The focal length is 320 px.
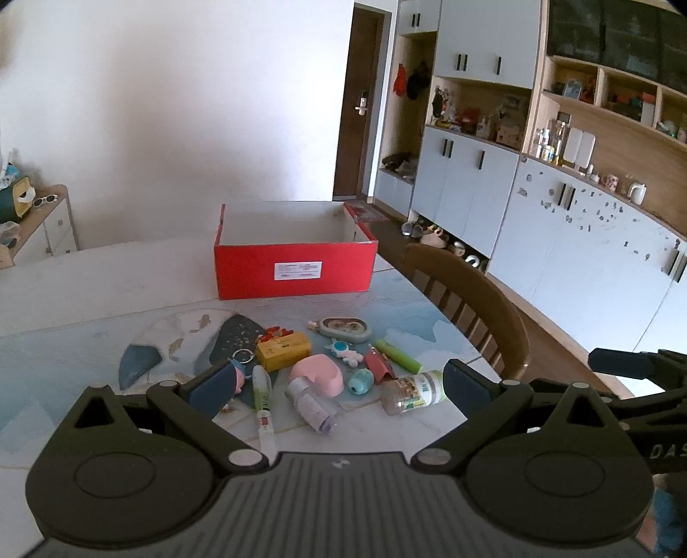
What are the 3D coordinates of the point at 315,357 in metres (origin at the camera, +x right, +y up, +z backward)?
(-0.033, -0.098, -0.432)

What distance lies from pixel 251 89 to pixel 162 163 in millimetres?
489

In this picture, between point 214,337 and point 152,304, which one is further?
point 152,304

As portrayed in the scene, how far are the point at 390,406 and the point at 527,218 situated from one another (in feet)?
6.311

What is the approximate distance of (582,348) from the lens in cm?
154.6

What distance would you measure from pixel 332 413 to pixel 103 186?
4.447ft

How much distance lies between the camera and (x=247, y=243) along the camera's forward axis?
2.345 feet

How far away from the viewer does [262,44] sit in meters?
1.038

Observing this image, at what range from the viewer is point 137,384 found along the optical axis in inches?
14.39

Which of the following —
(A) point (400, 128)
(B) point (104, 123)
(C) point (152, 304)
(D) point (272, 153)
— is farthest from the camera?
(A) point (400, 128)

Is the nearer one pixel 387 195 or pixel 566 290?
pixel 566 290

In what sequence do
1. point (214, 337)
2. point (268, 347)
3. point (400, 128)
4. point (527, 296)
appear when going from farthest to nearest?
point (400, 128), point (527, 296), point (214, 337), point (268, 347)

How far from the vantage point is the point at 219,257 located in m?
0.495

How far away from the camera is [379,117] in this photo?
287.5 cm

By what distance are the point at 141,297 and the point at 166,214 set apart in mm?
914

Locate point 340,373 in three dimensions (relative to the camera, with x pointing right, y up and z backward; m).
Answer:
(0.001, -0.116, -0.416)

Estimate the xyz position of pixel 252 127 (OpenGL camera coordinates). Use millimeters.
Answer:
(-381, 690, -1239)

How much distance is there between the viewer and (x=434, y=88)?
2.270 m

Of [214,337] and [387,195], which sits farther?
[387,195]

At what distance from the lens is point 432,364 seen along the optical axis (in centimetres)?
47.0

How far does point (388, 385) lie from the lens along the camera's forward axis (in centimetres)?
38.1

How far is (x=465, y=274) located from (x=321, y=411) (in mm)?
499

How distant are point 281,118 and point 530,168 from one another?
1534 mm
